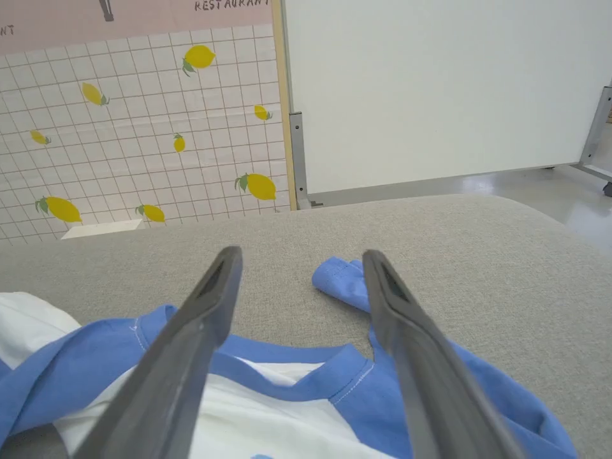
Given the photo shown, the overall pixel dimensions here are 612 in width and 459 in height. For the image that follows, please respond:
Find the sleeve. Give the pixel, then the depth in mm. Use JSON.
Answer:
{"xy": [338, 277], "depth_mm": 278}

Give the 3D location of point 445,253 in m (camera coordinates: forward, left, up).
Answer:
(0.342, -0.148, -0.025)

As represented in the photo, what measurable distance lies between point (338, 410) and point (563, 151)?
4.988 ft

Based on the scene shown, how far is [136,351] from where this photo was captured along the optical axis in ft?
0.618

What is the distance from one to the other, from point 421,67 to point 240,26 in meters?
0.602

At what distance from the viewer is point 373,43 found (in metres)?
0.968

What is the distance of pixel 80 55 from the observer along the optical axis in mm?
718

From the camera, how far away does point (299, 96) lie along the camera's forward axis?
1.014m

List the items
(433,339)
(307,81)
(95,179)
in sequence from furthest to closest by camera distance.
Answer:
1. (307,81)
2. (95,179)
3. (433,339)

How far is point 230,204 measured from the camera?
0.971m

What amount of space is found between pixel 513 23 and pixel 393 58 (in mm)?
397

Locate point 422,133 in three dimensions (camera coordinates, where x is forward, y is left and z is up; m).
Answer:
(1.140, -0.416, 0.342)

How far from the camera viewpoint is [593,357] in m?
0.231

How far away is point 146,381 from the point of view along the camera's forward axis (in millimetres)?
60

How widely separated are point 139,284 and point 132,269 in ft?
0.117

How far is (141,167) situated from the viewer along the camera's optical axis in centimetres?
87.4

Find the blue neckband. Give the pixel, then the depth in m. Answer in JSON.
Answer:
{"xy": [291, 357], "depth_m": 0.221}

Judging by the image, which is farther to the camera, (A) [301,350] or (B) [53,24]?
(B) [53,24]

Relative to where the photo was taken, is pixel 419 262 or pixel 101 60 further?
pixel 101 60
